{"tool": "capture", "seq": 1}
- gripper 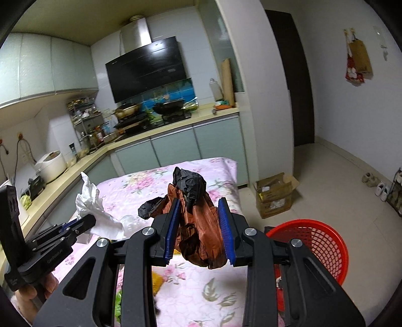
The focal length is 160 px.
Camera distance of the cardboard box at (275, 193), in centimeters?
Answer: about 97.7 centimetres
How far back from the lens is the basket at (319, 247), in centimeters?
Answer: about 24.1 centimetres
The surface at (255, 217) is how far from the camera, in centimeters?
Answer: about 110.9 centimetres
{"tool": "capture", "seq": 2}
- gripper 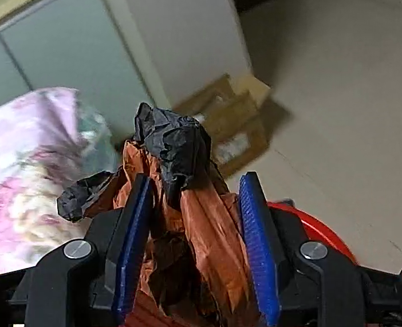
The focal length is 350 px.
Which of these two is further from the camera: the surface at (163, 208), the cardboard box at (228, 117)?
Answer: the cardboard box at (228, 117)
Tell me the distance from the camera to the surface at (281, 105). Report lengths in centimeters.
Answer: about 135.5 centimetres
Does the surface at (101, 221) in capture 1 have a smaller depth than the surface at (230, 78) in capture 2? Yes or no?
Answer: yes
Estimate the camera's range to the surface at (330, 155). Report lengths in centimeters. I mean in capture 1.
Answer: about 146.3 centimetres
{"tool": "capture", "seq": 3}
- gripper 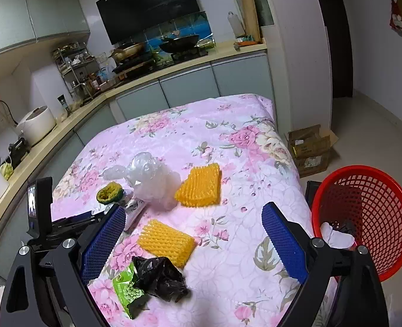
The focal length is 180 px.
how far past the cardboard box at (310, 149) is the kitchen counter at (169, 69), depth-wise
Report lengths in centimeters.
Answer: about 14.2 centimetres
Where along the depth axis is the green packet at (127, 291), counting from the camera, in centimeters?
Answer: about 16.2 centimetres
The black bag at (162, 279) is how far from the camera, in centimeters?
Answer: about 15.3 centimetres
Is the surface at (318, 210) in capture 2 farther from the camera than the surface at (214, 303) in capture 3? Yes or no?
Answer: yes
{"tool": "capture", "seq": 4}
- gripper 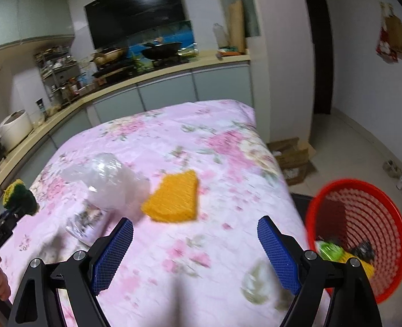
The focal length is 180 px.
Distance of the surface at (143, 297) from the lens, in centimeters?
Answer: about 13.0 centimetres
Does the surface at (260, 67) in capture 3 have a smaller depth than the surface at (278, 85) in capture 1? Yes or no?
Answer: no
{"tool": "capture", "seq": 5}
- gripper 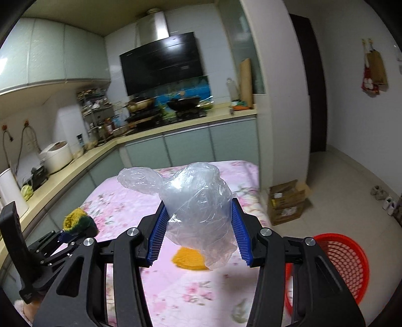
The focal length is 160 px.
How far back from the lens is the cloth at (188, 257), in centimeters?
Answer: about 23.9 centimetres
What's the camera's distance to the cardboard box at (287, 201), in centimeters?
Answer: about 91.1 centimetres
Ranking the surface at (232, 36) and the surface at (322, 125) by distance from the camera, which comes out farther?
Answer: the surface at (322, 125)
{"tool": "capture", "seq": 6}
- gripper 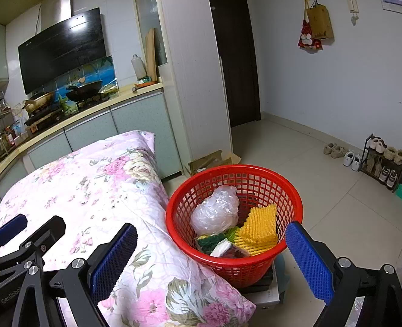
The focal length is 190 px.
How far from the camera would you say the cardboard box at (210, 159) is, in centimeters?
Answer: about 124.3 centimetres
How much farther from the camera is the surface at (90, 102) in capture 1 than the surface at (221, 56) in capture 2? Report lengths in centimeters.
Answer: 22.0 centimetres
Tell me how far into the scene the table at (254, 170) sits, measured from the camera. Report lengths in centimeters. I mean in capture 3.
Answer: about 28.6 centimetres
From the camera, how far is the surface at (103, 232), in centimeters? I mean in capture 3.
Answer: about 8.0 centimetres
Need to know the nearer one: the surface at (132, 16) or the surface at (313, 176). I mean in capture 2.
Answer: the surface at (132, 16)
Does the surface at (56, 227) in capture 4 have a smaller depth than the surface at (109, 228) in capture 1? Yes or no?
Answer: no
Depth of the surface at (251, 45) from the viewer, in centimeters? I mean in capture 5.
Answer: about 74.0 centimetres
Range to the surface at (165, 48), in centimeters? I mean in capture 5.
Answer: about 120.3 centimetres
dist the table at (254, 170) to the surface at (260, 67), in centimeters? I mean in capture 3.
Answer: about 102.1 centimetres
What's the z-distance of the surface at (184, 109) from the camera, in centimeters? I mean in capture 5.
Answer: about 132.2 centimetres
